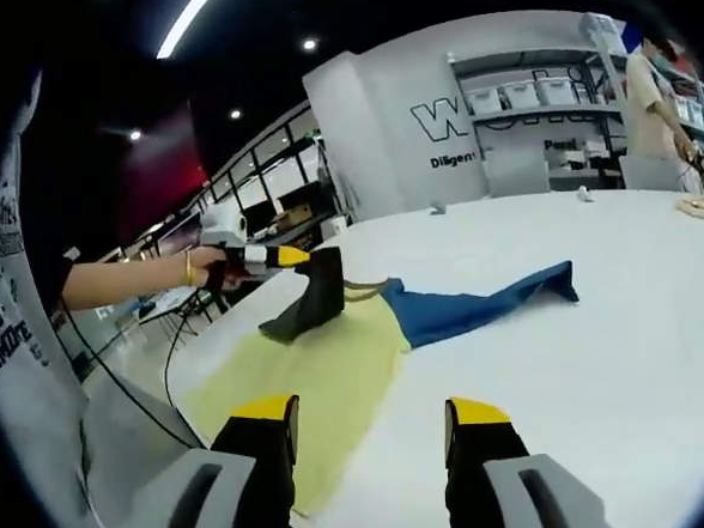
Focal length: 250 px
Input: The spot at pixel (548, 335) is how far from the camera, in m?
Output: 0.236 m
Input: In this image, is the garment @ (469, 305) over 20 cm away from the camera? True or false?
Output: true
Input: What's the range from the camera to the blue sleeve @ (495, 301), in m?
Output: 0.307 m
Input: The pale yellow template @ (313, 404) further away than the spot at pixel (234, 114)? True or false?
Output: false
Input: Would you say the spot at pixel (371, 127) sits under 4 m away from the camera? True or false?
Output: true
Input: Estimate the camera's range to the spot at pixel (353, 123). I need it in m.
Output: 2.539 m
